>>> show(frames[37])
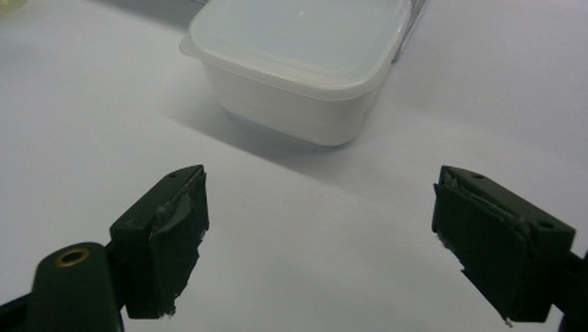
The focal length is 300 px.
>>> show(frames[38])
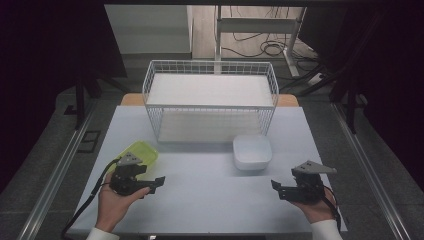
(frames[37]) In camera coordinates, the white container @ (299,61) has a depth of 17.1 cm.
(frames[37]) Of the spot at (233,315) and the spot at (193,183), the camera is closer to the spot at (193,183).
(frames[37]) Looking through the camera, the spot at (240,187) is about 20.4 cm away.
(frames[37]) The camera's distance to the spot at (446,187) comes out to 8.8 cm.
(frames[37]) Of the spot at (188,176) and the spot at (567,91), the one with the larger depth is the spot at (567,91).
